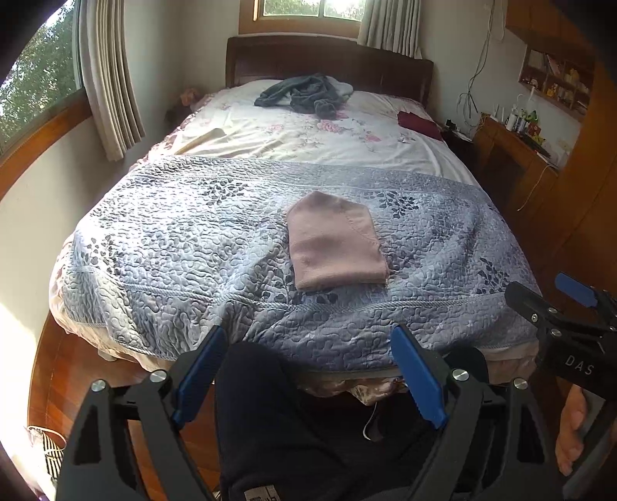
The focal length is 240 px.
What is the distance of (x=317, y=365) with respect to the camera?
0.47 m

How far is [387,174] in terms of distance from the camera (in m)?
0.90

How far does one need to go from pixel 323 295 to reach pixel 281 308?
9.9cm

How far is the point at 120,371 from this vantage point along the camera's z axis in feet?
2.43

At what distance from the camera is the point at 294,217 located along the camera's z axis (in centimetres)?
60.9

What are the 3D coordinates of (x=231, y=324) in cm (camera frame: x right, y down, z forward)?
(-16.4, 13.2, 47.1)

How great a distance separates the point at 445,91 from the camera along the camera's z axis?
1.54 m

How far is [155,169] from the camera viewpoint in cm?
75.8

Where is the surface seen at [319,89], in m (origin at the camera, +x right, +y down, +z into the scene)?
(0.077, -1.201, 1.329)

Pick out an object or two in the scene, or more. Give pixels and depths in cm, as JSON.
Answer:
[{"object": "quilt", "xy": [174, 246], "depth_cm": 55.7}, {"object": "dusty pink knit garment", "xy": [335, 243], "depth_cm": 56.5}]

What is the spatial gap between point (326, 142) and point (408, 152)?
0.44m

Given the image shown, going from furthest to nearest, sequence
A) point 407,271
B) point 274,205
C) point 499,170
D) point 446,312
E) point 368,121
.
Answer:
point 499,170
point 368,121
point 274,205
point 407,271
point 446,312

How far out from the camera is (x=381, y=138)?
1.13 metres

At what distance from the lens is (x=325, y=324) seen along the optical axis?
50.1 cm

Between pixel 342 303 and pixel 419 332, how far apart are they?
0.647 ft

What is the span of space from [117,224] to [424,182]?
1166 millimetres

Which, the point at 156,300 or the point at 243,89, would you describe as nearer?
the point at 156,300

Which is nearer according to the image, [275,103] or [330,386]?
[330,386]
